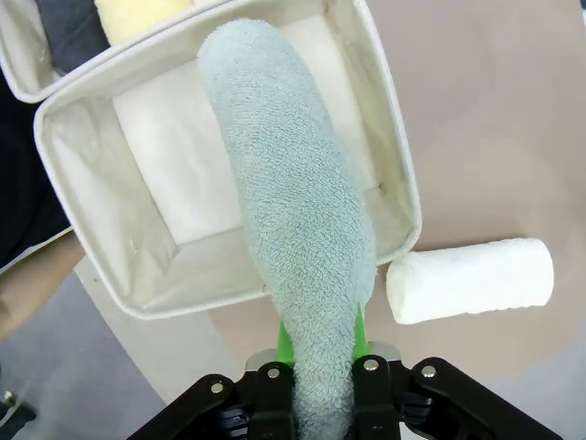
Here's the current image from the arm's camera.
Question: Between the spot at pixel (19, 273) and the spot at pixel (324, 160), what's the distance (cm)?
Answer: The distance is about 48.8 cm.

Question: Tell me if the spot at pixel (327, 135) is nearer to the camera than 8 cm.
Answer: no

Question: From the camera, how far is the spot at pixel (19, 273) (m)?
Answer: About 0.415 m.

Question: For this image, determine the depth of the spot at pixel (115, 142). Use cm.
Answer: Estimated at 35.9 cm.

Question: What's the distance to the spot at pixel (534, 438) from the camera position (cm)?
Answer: The depth is 6.5 cm.

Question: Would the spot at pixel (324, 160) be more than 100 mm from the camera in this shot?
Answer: yes

